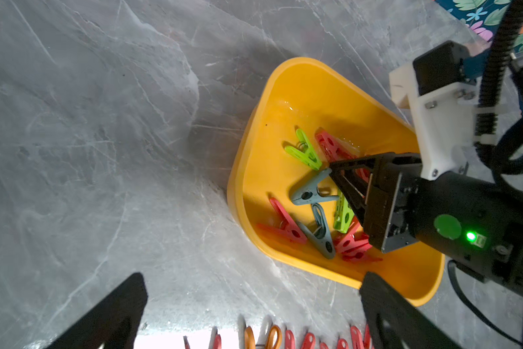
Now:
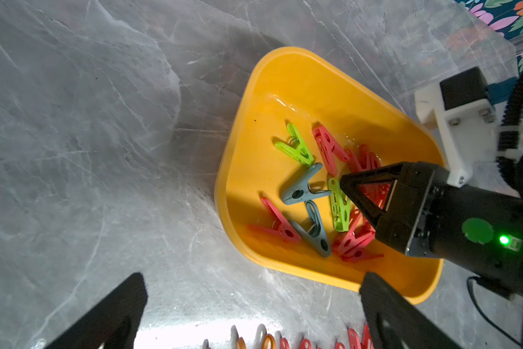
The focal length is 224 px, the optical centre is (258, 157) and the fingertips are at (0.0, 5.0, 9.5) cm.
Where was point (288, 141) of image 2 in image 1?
[297, 145]
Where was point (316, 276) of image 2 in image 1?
[320, 271]
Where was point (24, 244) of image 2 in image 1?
[53, 224]
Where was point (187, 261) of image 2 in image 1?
[200, 250]
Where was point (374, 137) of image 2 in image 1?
[378, 144]
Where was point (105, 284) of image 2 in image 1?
[124, 266]
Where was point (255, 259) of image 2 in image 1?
[265, 250]
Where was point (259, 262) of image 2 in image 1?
[269, 254]
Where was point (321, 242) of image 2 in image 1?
[326, 244]
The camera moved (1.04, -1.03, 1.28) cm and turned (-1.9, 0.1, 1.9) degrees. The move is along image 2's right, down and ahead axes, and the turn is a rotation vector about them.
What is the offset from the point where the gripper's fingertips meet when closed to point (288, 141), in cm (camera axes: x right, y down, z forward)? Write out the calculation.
Same point in image 1: (297, 145)
Lens distortion: small
Corrected for the turn = (297, 145) rotated by (1.9, -0.1, -1.9) degrees = (296, 136)
Parallax in x = 296 - 288 = 8 px, too small to triangulate
Estimated depth ≈ 24.3 cm
Right of the camera = (x - centre x) * depth / focal length = (288 - 258) * 24.3 / 224 = 3.3 cm
Down from the camera = (y - centre y) * depth / focal length = (141 - 157) * 24.3 / 224 = -1.7 cm
From the fingertips = (right, down, depth) - fingertips = (3.3, -1.7, 24.3) - (0.0, 5.0, 9.5) = (3.3, -6.7, 14.8) cm
If I closed now, would that point be between the fingertips? no
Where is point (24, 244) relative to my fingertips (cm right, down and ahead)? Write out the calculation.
Same point in image 1: (53, 224)
Lens distortion: small
Corrected for the turn = (53, 224) rotated by (1.9, -0.1, -1.9) degrees = (56, 223)
Parallax in x = 56 - 24 = 32 px
Pixels from centre = 56 - 258 = -202 px
Depth = (focal length * move right - pixels from centre * move ahead) / parallax = (224 * 1.04 - (-202) * 1.28) / 32 = (232.96 - (-258.56)) / 32 = 491.52 / 32 = 15.4 cm
Right of the camera ≈ -16.2 cm
Down from the camera ≈ 5.6 cm
From the fingertips = (right, down, depth) - fingertips = (-16.2, 5.6, 15.4) - (0.0, 5.0, 9.5) = (-16.2, 0.6, 5.9) cm
If I closed now, would that point be between the fingertips? no
